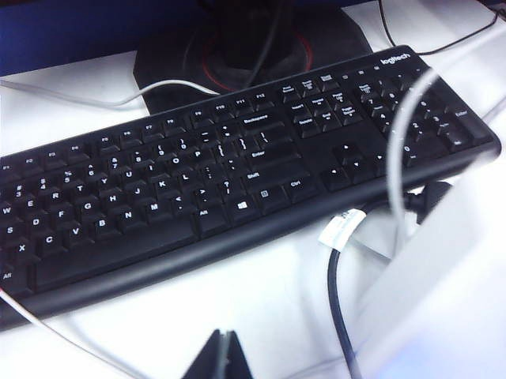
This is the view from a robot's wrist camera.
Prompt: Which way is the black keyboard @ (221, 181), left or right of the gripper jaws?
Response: left

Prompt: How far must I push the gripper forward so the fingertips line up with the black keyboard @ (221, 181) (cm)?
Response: 17.9 cm

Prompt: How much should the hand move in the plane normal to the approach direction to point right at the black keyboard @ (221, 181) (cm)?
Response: 2.2 cm to the left, then 4.8 cm down

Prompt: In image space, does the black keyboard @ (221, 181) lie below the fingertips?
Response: no

